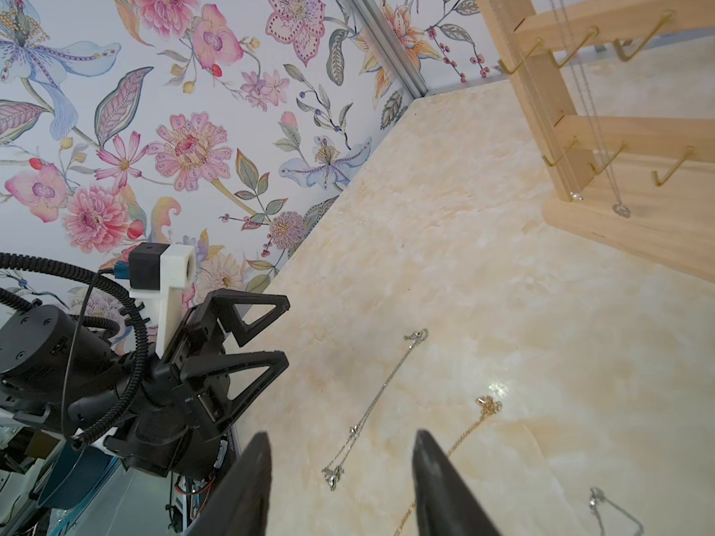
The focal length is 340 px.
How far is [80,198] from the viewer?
601 mm

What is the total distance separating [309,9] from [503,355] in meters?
0.729

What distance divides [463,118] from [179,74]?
537mm

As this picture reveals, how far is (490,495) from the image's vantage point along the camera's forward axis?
269mm

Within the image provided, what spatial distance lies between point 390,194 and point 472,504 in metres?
0.589

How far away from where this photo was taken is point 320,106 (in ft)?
2.488

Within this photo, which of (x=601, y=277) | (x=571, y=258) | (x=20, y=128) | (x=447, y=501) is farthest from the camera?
(x=20, y=128)

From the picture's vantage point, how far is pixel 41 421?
0.761ft

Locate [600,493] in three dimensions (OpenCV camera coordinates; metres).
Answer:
(0.158, 0.137, 0.231)

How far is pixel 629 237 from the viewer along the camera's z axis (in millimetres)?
298

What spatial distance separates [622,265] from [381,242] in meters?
0.322

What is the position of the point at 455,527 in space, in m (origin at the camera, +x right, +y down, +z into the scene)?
(0.018, 0.046, 0.065)

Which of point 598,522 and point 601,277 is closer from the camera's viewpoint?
point 598,522

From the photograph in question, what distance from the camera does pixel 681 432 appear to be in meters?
0.224

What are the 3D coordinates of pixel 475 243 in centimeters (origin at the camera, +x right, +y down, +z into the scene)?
(14.4, -2.9, 42.4)

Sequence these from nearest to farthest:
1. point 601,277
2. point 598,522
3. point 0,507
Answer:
point 598,522, point 601,277, point 0,507

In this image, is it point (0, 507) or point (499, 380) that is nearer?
point (499, 380)

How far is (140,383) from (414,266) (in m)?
0.341

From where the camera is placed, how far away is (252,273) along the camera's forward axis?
79.1cm

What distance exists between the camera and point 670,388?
9.41 inches

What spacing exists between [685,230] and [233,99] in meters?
0.711

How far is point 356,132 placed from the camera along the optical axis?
2.678ft

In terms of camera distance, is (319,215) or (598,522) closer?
(598,522)
